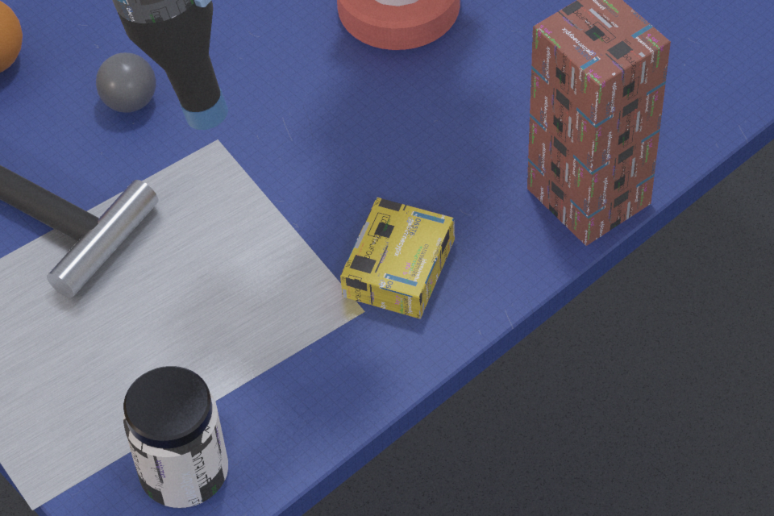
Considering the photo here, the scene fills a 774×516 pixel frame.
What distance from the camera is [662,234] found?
2.324 m

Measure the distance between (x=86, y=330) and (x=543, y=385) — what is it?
2.724 feet

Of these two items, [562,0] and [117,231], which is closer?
[117,231]

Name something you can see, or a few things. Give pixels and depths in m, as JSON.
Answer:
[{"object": "box", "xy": [397, 257], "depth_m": 1.482}]

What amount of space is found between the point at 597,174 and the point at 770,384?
0.820 metres

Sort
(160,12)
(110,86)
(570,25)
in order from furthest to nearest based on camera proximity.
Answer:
(110,86), (570,25), (160,12)

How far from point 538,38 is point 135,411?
0.400 metres

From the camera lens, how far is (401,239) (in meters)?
1.493

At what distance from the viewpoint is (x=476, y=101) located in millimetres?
1613

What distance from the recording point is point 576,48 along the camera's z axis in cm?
138.3

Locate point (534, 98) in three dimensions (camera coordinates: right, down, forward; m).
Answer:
(0.113, -0.122, 1.458)

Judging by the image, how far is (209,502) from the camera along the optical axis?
139.6 cm

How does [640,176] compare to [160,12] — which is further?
[640,176]

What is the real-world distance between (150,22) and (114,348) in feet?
1.153

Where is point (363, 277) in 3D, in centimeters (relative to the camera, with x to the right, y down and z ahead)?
(-1.8, 1.5, 147.2)

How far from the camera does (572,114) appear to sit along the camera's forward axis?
142.0 centimetres

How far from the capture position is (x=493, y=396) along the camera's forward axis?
86.50 inches

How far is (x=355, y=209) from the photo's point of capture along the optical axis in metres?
1.550
